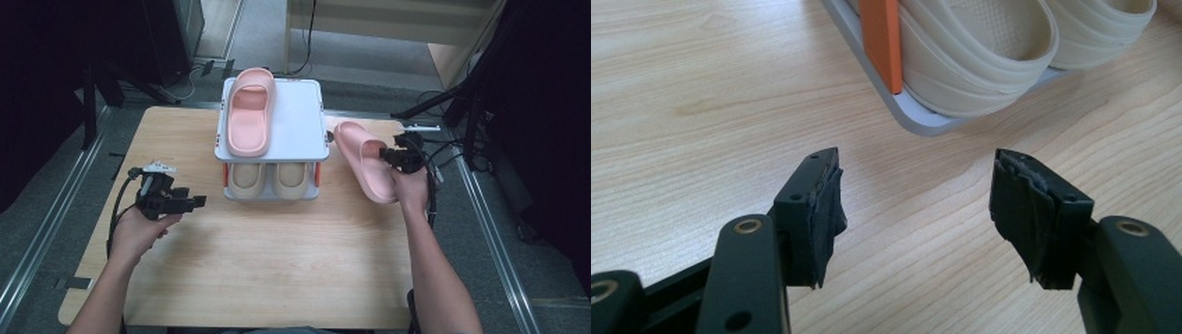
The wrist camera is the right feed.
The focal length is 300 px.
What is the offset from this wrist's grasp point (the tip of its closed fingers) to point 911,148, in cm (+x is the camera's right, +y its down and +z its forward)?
(0.5, -1.4, 7.9)

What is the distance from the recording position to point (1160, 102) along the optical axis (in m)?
0.275

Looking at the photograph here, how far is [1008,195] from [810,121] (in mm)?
126

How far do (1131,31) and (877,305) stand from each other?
239mm

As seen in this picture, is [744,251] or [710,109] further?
[710,109]

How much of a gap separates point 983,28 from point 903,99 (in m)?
0.067

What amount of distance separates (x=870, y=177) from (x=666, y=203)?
10.3cm

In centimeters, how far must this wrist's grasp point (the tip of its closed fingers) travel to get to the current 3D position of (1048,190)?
4.7

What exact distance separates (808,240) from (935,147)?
13.5 cm

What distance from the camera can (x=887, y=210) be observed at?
17.1 centimetres

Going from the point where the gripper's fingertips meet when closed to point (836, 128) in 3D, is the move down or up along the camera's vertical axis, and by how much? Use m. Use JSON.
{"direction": "up", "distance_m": 0.025}

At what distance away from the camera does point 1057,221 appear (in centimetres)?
7.3

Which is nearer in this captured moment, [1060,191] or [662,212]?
[1060,191]

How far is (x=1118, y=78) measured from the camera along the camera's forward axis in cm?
27.3

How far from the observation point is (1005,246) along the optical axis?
18.1 cm

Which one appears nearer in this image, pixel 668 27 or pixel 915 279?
pixel 915 279

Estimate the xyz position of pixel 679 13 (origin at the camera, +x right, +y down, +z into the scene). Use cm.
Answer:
(-13.0, -9.7, 18.8)

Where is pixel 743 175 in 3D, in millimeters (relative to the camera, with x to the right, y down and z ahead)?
(-76, 4, 160)

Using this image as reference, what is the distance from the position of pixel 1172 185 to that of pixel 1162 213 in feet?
0.107

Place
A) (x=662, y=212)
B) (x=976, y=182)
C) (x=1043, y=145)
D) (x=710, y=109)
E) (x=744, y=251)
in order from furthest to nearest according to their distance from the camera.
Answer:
(x=1043, y=145) > (x=976, y=182) > (x=710, y=109) > (x=662, y=212) > (x=744, y=251)

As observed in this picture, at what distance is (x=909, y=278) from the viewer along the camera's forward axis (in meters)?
0.160

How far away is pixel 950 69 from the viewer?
161 millimetres

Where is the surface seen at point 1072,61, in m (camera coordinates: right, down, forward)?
(0.137, -0.078, 0.221)

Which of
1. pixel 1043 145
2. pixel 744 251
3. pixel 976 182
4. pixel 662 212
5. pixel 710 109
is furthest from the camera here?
pixel 1043 145

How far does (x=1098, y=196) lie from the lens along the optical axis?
0.214 m

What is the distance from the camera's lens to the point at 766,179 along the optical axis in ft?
0.530

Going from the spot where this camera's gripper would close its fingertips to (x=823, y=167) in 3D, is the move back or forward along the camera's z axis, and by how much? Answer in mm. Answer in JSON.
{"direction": "back", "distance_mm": 20}
